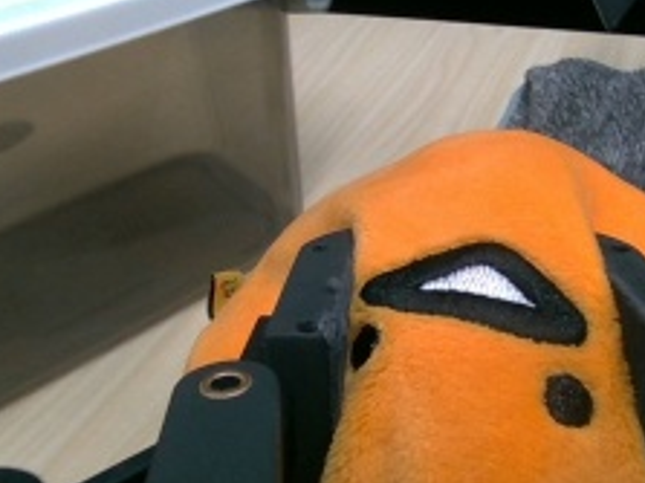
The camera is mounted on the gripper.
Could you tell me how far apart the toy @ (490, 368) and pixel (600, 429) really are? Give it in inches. 0.6 inches.
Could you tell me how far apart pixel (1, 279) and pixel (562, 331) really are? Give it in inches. 7.8 inches.
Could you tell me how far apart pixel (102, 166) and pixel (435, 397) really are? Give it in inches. 6.9 inches.
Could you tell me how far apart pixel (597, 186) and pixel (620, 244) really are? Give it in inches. 1.1 inches.
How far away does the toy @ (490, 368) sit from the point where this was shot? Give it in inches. 3.1 inches.
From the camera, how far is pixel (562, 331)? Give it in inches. 3.2 inches.
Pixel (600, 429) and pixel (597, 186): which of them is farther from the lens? Pixel (597, 186).
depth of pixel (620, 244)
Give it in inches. 3.8 inches.
